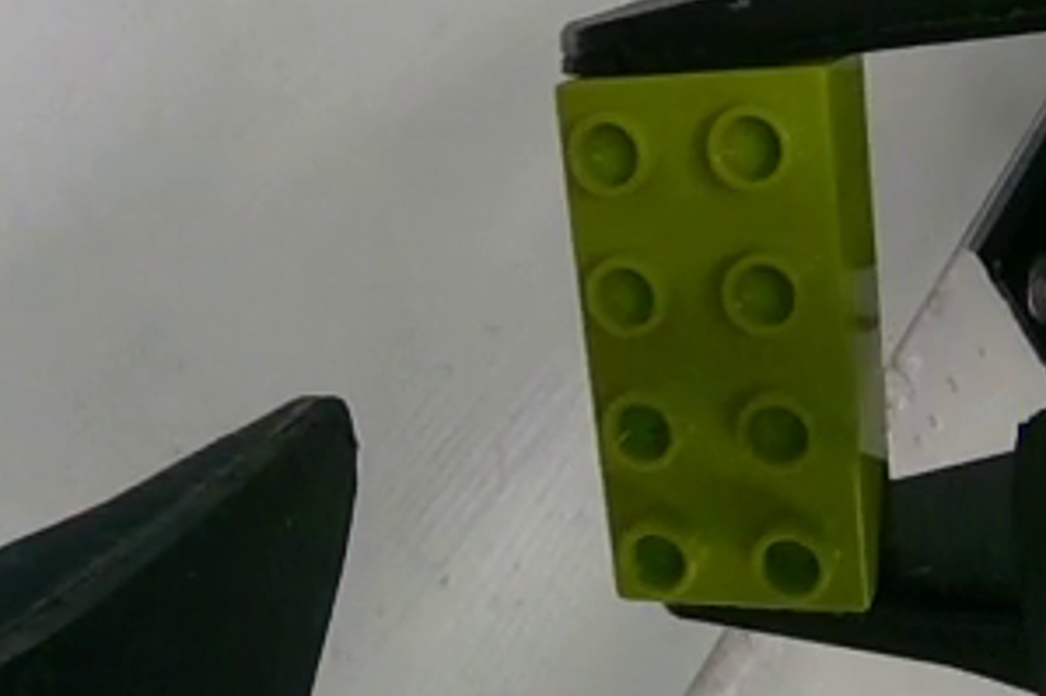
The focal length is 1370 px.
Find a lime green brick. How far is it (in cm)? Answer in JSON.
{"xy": [718, 187], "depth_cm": 15.0}
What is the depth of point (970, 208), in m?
0.54
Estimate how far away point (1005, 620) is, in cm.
16.0
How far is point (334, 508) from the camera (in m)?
0.14
